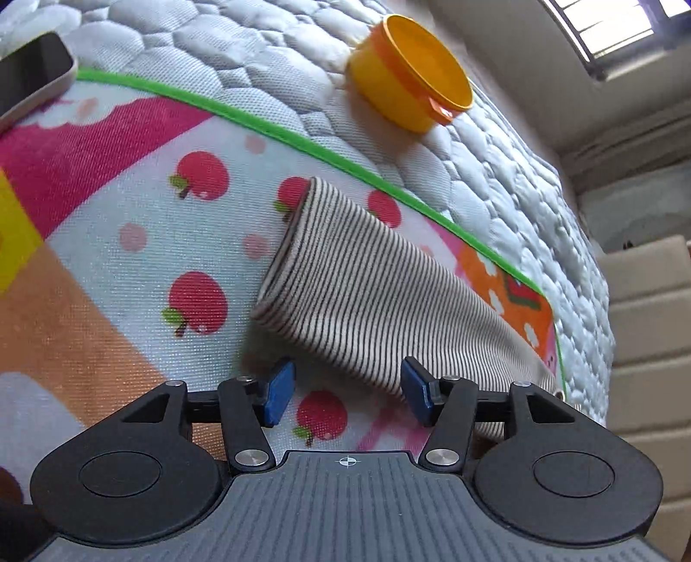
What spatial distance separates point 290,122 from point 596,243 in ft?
4.869

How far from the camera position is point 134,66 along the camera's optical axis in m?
0.135

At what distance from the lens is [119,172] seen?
121 mm

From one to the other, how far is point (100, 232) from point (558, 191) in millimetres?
644

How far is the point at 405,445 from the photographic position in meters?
0.178

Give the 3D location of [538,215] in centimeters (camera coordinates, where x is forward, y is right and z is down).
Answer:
(43.0, 29.5, -11.0)

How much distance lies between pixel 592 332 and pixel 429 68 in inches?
22.07

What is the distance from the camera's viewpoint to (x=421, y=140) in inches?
11.21

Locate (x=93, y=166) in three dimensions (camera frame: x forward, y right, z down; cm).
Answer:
(11.2, -12.2, -5.8)

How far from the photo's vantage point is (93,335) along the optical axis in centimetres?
10.2

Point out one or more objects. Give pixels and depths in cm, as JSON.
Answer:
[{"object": "striped sleeve", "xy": [367, 298], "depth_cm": 16.0}]

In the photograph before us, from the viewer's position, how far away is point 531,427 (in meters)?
0.066

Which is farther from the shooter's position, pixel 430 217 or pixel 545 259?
pixel 545 259

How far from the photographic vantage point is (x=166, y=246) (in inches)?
5.16

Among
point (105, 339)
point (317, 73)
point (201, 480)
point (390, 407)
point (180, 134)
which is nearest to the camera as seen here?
point (201, 480)

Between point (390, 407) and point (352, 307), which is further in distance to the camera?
point (390, 407)

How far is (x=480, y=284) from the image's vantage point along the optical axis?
270mm

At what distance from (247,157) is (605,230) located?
1.552 metres
